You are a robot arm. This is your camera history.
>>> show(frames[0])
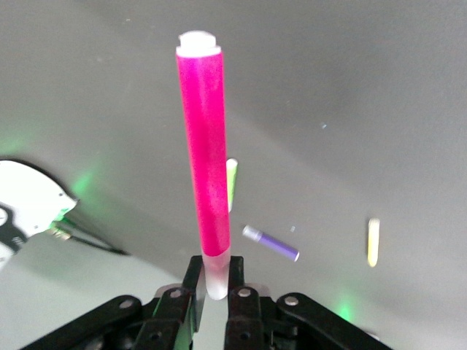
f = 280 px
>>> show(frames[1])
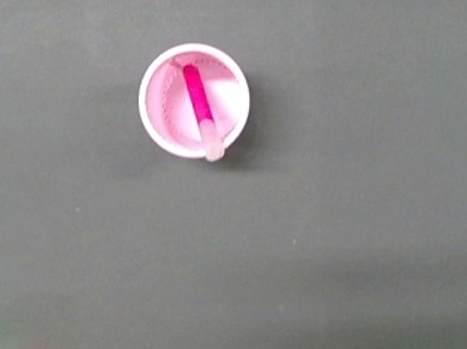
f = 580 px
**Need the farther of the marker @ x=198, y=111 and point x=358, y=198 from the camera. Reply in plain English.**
The farther one is point x=358, y=198.

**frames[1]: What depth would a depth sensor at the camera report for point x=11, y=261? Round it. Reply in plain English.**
It's roughly 59 centimetres from the lens.

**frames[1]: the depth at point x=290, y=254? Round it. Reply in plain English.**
Roughly 58 centimetres.

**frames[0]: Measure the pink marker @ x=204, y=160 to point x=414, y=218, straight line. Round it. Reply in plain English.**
About 42 centimetres apart.

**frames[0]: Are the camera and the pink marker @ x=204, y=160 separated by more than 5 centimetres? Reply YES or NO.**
YES.

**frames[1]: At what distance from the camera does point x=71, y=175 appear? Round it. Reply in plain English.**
Around 58 centimetres.

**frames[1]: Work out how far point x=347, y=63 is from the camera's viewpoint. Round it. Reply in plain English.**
It's roughly 56 centimetres from the lens.

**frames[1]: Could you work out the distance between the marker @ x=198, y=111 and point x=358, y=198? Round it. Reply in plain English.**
19 centimetres

